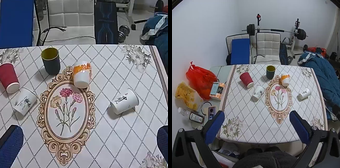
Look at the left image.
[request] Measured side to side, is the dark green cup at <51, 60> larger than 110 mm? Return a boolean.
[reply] false
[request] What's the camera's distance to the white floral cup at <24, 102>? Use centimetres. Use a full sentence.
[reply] In this image, the depth of the white floral cup at <24, 102> is roughly 55 cm.
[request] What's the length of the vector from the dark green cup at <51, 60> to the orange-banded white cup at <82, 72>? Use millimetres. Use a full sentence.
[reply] From the dark green cup at <51, 60> to the orange-banded white cup at <82, 72> it is 128 mm.
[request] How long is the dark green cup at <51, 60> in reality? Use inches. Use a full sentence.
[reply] A ruler laid along the dark green cup at <51, 60> would read about 5 in.
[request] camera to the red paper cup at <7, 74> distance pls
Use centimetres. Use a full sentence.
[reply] The depth of the red paper cup at <7, 74> is 61 cm.
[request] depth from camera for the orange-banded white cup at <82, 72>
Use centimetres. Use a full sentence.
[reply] The range from the camera to the orange-banded white cup at <82, 72> is 62 cm.
